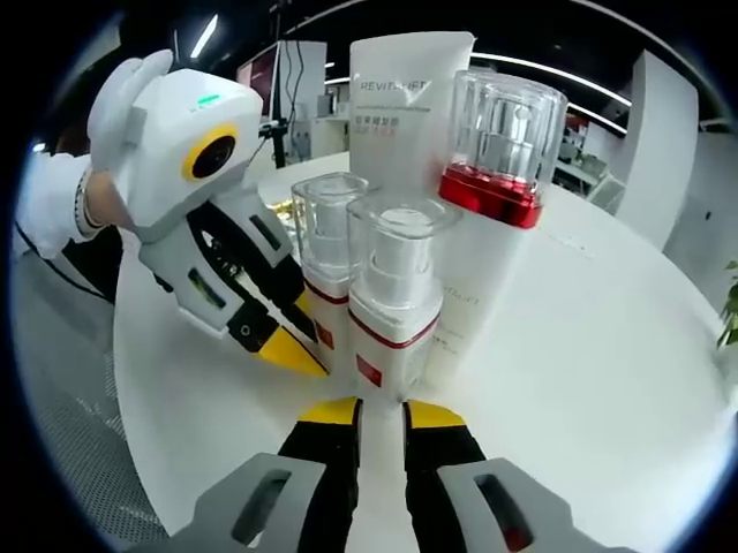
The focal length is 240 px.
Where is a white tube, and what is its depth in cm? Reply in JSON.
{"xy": [393, 150], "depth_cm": 9.0}
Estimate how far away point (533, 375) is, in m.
0.16
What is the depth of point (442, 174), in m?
0.09
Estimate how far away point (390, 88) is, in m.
0.08
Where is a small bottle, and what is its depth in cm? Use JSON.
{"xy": [396, 293], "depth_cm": 7.7}
